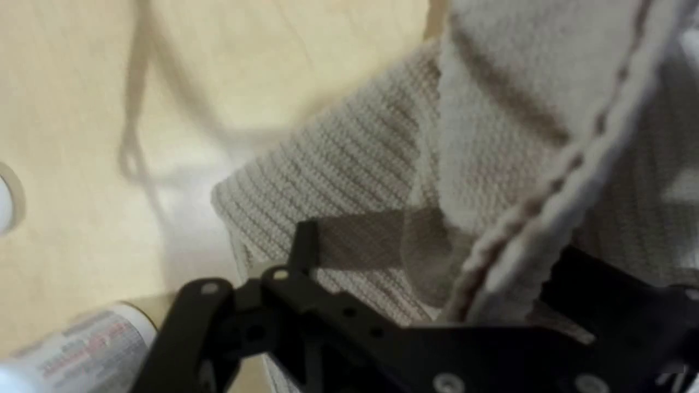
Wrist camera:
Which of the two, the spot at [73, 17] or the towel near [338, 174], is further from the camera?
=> The spot at [73, 17].
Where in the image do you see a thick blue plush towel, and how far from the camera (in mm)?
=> Not in this picture.
